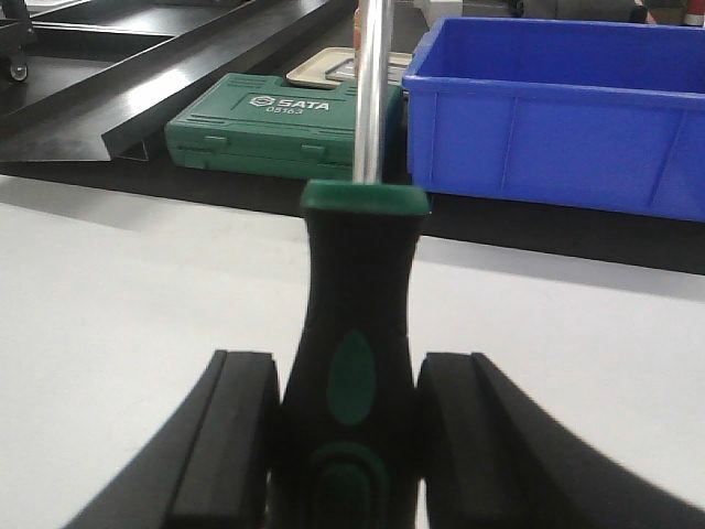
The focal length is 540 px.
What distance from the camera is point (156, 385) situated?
56.4 centimetres

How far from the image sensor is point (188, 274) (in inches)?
28.17

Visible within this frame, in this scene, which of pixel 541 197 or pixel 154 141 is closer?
pixel 541 197

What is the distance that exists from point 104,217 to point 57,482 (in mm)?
457

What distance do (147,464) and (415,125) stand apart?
706 mm

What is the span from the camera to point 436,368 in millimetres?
105

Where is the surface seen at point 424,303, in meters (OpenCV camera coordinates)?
(0.089, 0.070, 0.660)

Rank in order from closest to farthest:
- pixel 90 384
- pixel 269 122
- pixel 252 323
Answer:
pixel 90 384
pixel 252 323
pixel 269 122

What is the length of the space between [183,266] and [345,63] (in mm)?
757

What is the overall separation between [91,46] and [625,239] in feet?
5.810

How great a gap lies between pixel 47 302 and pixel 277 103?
460 millimetres

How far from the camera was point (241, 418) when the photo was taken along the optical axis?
88 millimetres

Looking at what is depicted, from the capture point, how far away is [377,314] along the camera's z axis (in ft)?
0.334

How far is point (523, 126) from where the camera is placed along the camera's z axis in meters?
0.700

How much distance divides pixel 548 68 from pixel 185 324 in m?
0.741

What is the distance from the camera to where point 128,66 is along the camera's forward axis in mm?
1233

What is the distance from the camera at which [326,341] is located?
0.102 meters

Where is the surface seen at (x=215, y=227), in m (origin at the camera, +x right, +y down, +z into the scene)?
(-0.201, -0.027, 0.809)

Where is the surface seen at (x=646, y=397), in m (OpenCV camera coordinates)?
(0.290, 0.149, 0.540)

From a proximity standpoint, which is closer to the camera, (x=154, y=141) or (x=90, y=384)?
(x=90, y=384)

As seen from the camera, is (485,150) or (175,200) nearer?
(485,150)

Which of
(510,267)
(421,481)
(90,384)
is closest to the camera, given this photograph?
(421,481)

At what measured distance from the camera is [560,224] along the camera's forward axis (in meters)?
0.747
